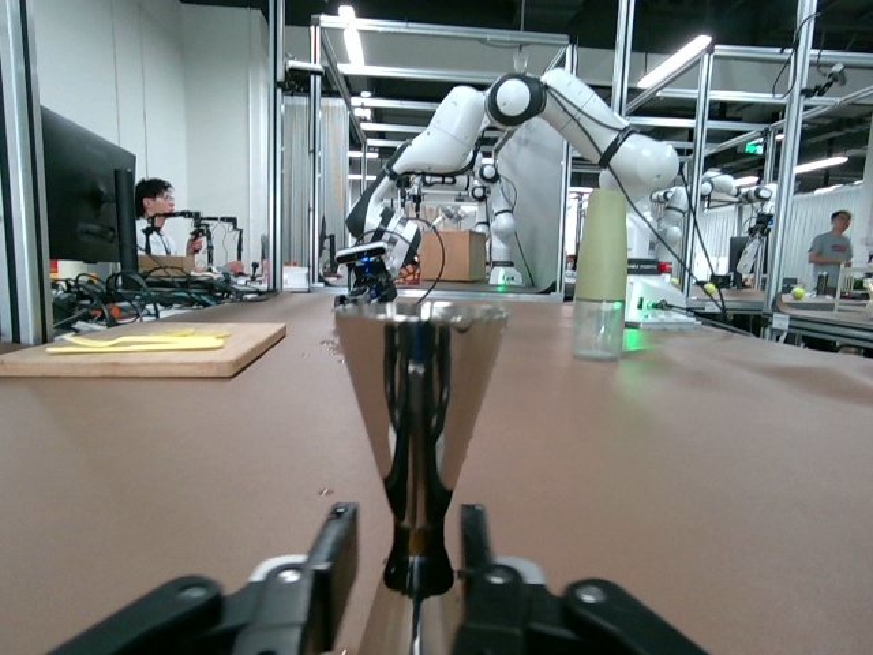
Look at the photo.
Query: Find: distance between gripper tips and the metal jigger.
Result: Roughly 2.8 inches.
